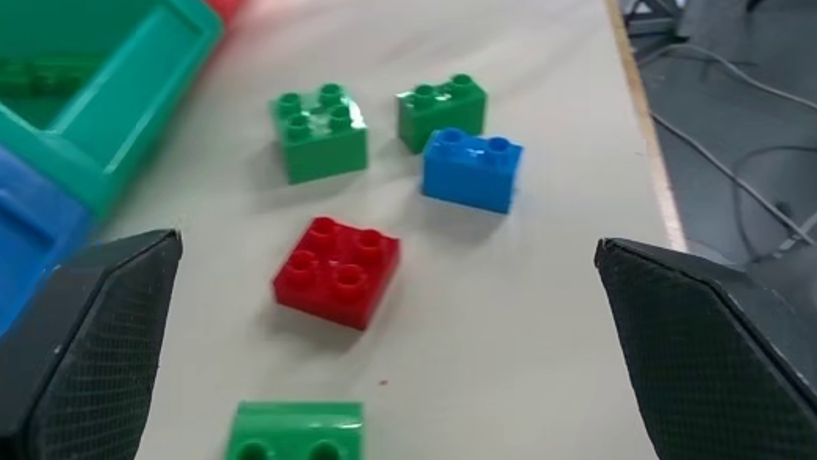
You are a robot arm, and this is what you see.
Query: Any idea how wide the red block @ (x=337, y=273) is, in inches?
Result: 1.2 in
